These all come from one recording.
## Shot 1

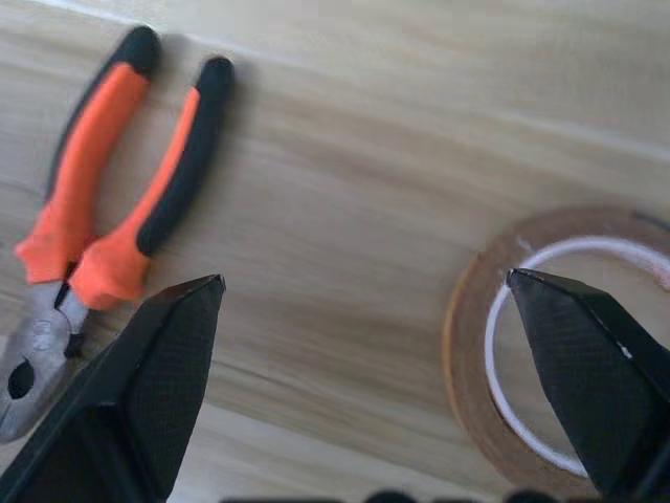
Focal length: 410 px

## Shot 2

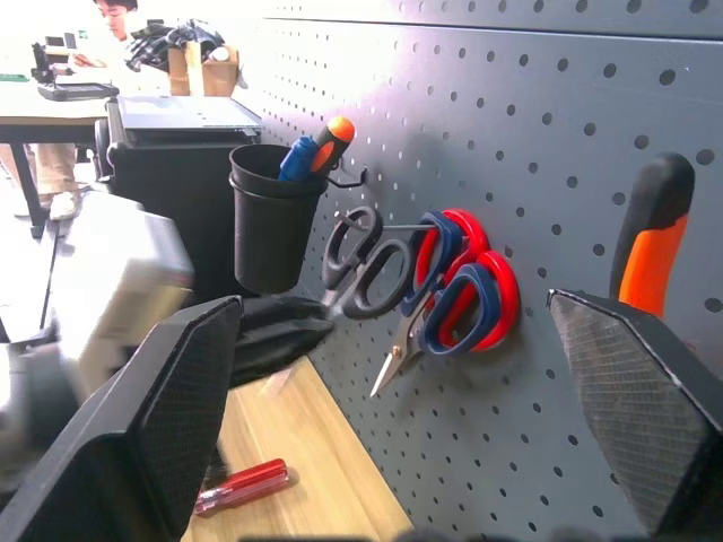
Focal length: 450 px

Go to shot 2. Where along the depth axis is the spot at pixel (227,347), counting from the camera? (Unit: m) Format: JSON {"answer_m": 0.099}
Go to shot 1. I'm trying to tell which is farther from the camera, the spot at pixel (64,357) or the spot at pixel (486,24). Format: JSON {"answer": "spot at pixel (486,24)"}
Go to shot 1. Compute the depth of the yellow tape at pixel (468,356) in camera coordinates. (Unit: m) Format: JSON {"answer_m": 0.152}
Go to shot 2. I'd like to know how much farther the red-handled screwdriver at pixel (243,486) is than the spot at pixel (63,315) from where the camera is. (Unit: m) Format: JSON {"answer_m": 0.228}
